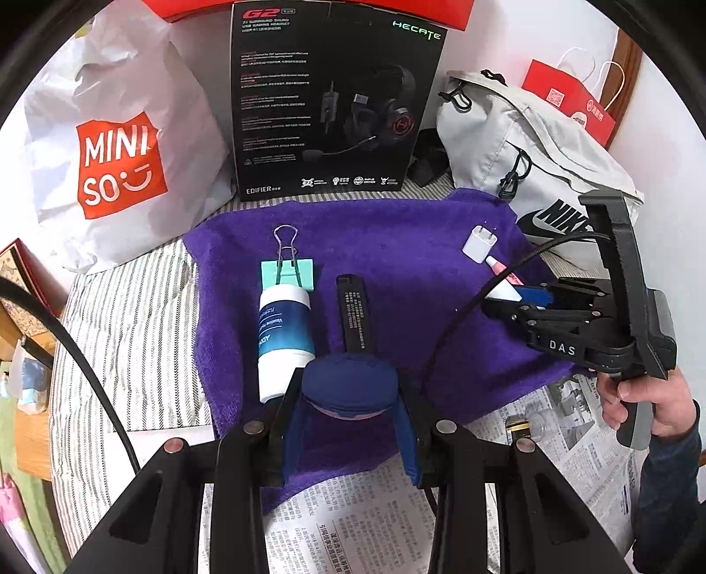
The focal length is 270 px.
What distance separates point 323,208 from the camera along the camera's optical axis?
237 mm

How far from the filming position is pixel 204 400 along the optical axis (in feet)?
0.532

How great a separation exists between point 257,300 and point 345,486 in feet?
0.491

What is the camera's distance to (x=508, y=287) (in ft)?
0.710

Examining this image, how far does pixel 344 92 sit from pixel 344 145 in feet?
0.210

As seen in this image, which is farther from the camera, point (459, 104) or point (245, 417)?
point (459, 104)

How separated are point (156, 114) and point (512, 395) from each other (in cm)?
33.8

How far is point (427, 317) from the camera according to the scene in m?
0.219

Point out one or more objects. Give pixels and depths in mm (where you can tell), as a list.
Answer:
- dark blue round lid [351, 384]: 99 mm
- black headset box [336, 102]: 213 mm
- white shopping bag [115, 150]
- flat black bar [355, 316]: 198 mm
- green binder clip [289, 272]: 208 mm

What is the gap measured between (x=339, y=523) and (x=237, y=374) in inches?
4.46

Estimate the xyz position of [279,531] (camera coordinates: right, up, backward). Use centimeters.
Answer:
(-4.2, -13.8, -12.0)

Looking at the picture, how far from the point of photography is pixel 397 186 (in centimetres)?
33.1

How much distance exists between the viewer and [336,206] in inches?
9.43

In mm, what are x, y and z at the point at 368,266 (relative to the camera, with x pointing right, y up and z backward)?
(18, 37, -242)

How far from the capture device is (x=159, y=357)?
0.565 ft

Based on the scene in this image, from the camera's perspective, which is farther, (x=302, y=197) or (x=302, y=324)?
(x=302, y=197)

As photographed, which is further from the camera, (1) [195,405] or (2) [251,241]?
(2) [251,241]

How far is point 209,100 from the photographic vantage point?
17.2cm
